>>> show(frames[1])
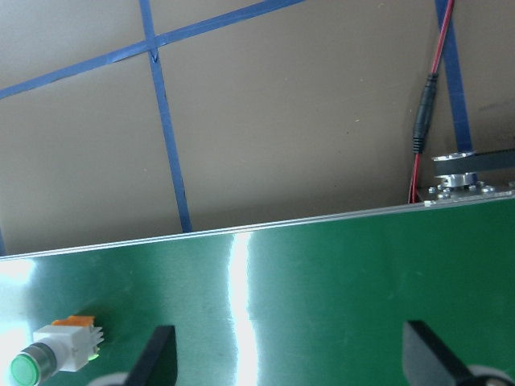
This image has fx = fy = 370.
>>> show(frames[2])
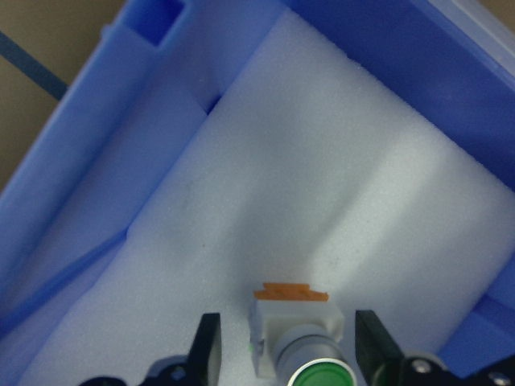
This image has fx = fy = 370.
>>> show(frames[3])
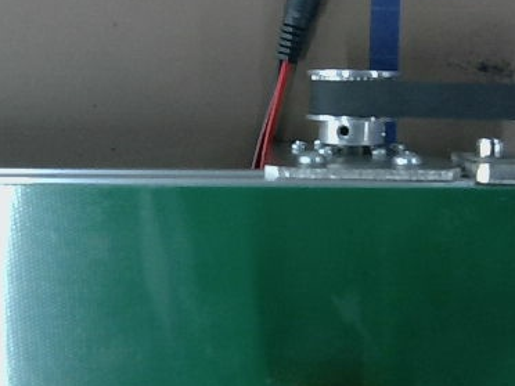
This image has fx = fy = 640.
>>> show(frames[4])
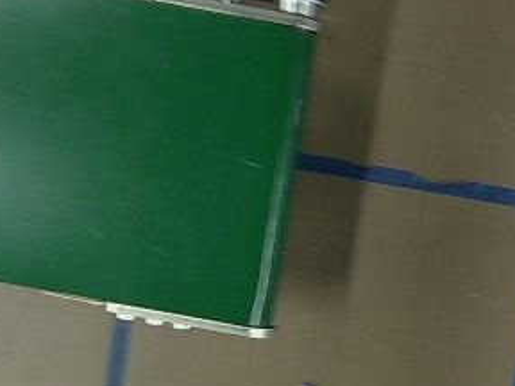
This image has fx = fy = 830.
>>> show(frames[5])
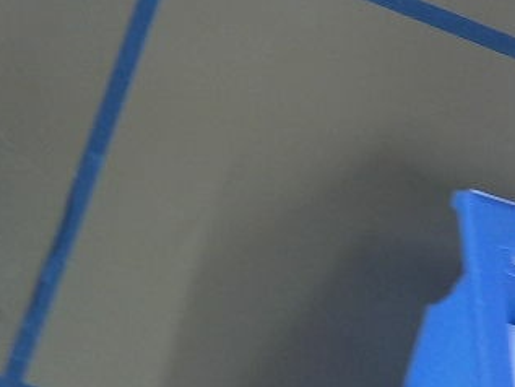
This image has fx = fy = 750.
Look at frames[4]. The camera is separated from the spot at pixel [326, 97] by 479 millimeters.
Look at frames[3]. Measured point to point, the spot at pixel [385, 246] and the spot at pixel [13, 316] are 95 millimeters apart.
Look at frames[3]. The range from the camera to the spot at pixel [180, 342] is 164 millimeters.
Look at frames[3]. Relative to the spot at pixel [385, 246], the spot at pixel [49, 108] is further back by 65 millimeters.
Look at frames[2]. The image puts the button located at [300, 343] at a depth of 161 millimeters.
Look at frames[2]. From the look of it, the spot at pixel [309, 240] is 218 millimeters from the camera.
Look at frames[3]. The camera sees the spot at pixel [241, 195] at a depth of 158 millimeters.
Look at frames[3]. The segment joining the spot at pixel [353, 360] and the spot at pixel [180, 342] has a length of 45 millimeters.
